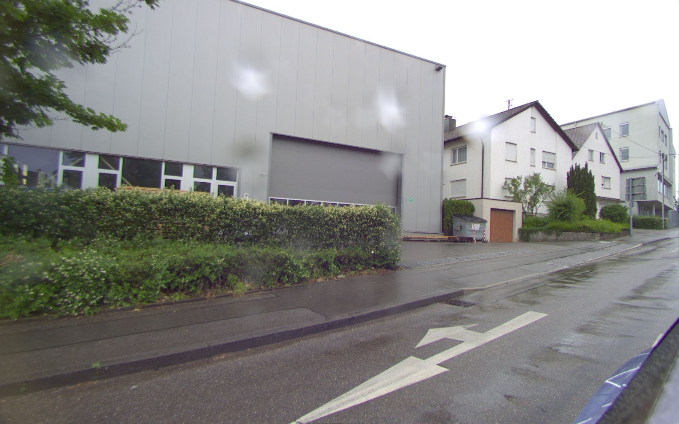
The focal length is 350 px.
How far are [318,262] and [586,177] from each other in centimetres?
2901

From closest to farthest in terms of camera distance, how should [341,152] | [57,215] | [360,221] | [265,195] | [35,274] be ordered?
[35,274] < [57,215] < [360,221] < [265,195] < [341,152]

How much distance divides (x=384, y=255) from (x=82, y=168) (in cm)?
1300

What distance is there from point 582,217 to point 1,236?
28.8 metres

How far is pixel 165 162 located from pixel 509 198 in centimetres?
2393

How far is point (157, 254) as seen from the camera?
6.14m

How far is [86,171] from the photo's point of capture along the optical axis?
14267 mm

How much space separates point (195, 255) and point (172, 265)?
38cm

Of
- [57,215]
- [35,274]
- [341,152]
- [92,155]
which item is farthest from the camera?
[341,152]

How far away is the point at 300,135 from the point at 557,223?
17.0m

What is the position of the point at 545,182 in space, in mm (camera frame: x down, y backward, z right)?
(-1714, -24756, 14845)

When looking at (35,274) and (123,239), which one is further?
(123,239)

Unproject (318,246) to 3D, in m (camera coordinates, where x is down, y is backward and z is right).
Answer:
(0.87, -8.19, -0.38)

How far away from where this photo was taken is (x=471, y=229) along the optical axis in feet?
69.1

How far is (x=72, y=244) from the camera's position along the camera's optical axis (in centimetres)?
642

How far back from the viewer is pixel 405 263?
986cm

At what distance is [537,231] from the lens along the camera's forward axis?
75.8ft

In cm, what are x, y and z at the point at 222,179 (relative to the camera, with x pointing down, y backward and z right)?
(-129, -1655, -530)

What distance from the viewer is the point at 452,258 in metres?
11.3

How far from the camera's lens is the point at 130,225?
6830 millimetres

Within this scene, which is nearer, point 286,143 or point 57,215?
point 57,215

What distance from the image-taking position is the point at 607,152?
134 feet

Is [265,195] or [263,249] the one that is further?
[265,195]
